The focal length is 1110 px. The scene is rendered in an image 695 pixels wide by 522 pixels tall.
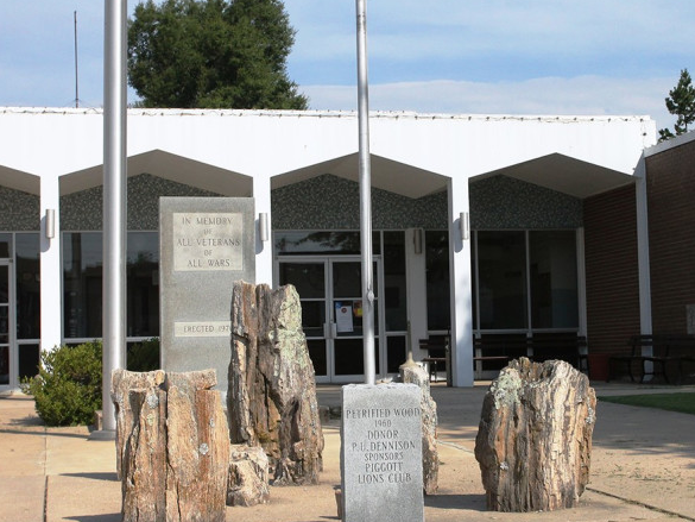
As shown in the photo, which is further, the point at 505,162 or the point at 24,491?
the point at 505,162

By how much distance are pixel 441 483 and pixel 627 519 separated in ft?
7.28

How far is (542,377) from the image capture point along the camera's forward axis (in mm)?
8087

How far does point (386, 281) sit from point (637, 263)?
17.5ft

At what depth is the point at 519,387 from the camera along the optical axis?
7844mm

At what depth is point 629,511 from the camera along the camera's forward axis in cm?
776

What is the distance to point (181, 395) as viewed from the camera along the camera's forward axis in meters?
7.48

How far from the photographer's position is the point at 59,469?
1091 cm

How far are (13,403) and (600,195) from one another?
12.6 meters

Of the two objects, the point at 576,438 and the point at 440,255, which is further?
the point at 440,255

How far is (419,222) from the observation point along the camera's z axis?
2383cm

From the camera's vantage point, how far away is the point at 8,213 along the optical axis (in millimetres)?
22199

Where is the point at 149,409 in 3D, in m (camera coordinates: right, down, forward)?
(-1.31, 0.98, 7.38)

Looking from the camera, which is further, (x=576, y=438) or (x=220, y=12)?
(x=220, y=12)

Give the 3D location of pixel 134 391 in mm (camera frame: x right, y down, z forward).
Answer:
(-1464, 900, 7689)

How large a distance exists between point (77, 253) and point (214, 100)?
24.9 metres

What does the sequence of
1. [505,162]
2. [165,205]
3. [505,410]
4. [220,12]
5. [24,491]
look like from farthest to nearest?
[220,12]
[505,162]
[165,205]
[24,491]
[505,410]

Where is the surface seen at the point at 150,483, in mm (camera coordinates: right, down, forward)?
(-1300, 1465, 7362)

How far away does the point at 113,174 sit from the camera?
13394 millimetres

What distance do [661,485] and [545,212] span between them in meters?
15.7

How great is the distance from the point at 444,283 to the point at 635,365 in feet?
14.8

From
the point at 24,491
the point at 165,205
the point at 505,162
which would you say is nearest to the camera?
the point at 24,491

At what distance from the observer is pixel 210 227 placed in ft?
47.4
